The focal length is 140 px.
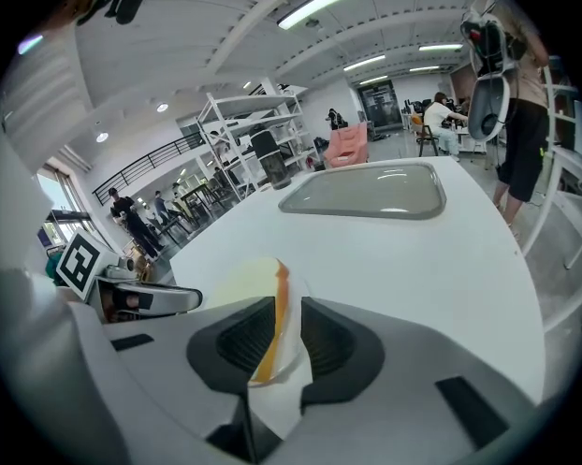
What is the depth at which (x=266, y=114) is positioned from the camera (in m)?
4.80

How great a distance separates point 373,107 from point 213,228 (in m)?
7.85

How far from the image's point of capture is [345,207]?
10.17 inches

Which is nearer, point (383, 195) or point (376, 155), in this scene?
point (383, 195)

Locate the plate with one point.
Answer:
(295, 368)

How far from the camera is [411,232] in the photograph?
0.16 m

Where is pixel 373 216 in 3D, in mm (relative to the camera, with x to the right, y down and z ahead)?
(134, -25, 210)

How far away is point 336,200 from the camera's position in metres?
0.29

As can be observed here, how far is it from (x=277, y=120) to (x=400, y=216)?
9.559 ft

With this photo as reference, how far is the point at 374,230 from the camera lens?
0.621 ft

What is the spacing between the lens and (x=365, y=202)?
246mm

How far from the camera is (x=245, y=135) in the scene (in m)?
2.27

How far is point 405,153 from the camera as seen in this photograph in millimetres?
2342

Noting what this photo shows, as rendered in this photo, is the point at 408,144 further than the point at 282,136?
Yes

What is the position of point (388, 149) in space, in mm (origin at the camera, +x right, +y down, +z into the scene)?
(2572, -2152, 2941)

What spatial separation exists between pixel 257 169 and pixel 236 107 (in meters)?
1.19

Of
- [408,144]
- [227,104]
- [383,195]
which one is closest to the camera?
[383,195]

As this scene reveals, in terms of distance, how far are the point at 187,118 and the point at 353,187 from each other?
981.1 centimetres
